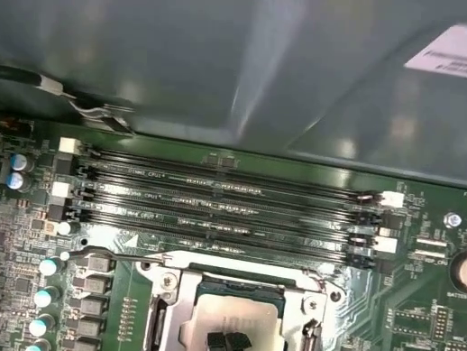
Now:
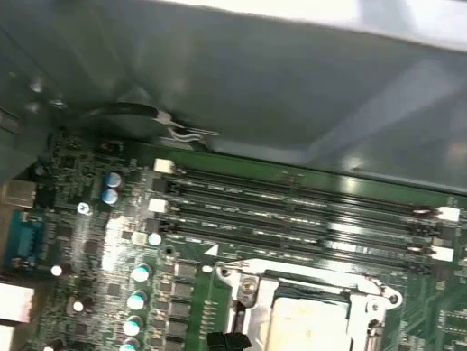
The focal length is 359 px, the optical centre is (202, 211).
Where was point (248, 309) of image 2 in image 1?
[169, 307]
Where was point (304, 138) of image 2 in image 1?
[215, 110]
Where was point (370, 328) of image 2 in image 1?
[308, 329]
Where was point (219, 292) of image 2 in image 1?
[139, 288]
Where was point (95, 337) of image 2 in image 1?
[1, 337]
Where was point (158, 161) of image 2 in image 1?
[62, 139]
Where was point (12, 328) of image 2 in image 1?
out of view
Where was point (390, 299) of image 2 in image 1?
[331, 296]
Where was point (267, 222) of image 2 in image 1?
[192, 210]
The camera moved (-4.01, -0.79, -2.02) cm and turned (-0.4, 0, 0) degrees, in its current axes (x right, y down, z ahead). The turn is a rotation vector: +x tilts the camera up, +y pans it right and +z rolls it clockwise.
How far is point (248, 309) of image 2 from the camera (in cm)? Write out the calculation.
In image 1: (169, 307)
Lens distortion: small
With the camera's turn undone = (169, 307) rotated by (0.4, 0, 0) degrees = (169, 304)
Parallax in x = 169 - 248 = -79 px
Pixels from centre = 169 - 202 = -33 px
Depth = (focal length * move right - pixels from centre * move ahead) / parallax = (359 * (-4.01) - (-33) * (-2.02)) / (-79) = (-1439.59 - 66.66) / (-79) = -1506.25 / (-79) = 19.1 cm
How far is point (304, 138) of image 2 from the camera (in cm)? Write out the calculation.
In image 1: (215, 110)
Lens distortion: small
With the camera's turn undone = (215, 110) rotated by (0.4, 0, 0) degrees = (215, 107)
Parallax in x = 215 - 304 = -89 px
Pixels from centre = 215 - 202 = 13 px
Depth = (focal length * move right - pixels from centre * move ahead) / parallax = (359 * (-4.01) - 13 * (-2.02)) / (-89) = (-1439.59 - (-26.26)) / (-89) = -1413.33 / (-89) = 15.9 cm
